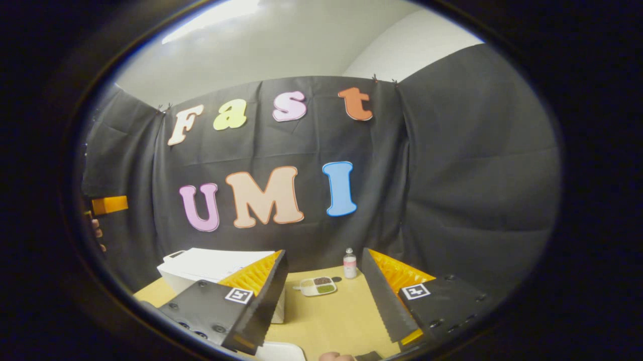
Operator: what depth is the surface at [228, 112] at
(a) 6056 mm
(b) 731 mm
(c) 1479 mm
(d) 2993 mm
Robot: b
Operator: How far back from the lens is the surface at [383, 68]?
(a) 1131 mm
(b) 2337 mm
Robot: a
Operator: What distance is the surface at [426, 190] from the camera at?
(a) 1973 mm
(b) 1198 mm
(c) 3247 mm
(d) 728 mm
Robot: d
